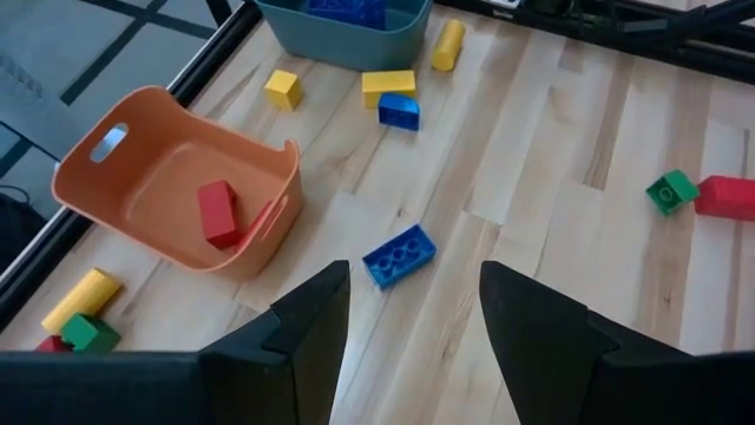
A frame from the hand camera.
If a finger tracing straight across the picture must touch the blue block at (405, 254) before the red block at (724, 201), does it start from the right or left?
Left.
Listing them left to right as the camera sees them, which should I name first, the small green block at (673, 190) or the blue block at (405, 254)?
The blue block.
